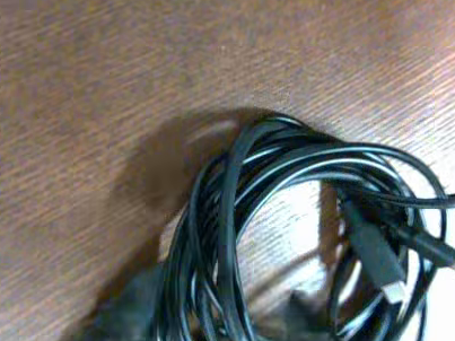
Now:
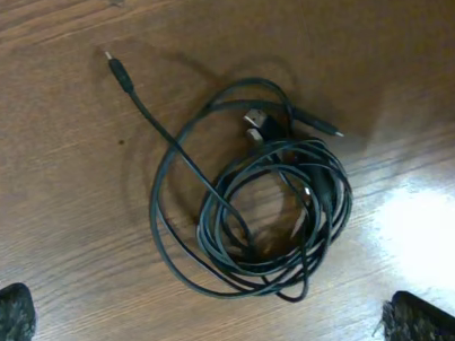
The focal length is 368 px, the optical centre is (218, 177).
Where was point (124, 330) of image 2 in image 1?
out of view
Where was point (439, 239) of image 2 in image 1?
out of view
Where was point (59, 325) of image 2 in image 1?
out of view
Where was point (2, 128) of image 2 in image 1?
out of view
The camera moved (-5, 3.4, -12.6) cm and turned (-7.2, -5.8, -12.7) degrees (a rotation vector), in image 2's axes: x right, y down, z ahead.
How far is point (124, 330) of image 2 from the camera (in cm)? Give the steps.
Same point in image 1: out of view, so can't triangulate
Depth ≈ 27.2 cm
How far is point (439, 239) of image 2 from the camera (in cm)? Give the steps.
Same point in image 1: out of view, so can't triangulate
Depth ≈ 30.1 cm
